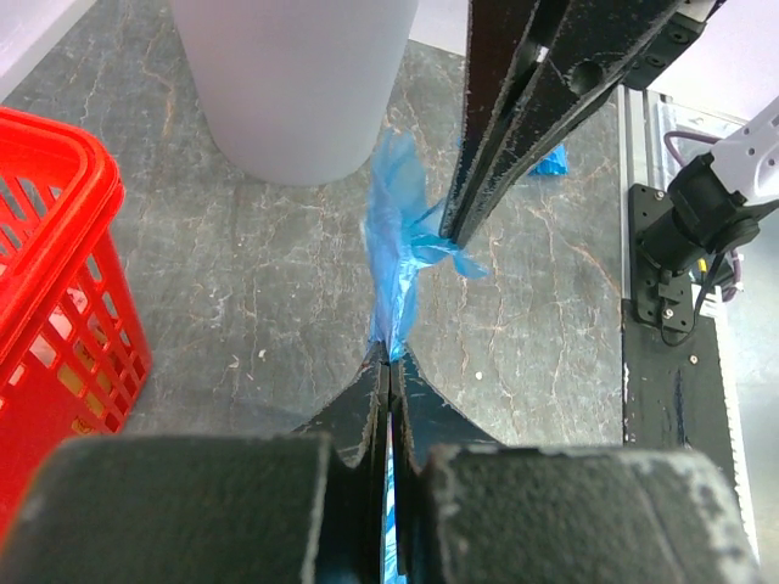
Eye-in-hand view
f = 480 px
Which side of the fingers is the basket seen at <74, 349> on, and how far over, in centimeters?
17.4 cm to the left
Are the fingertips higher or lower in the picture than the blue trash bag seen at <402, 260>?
Lower
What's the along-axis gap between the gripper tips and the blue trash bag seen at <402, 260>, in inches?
Around 1.0 in
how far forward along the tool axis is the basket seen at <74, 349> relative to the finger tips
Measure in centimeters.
Around 6.3 cm
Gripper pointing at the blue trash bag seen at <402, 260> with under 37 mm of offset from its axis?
Yep
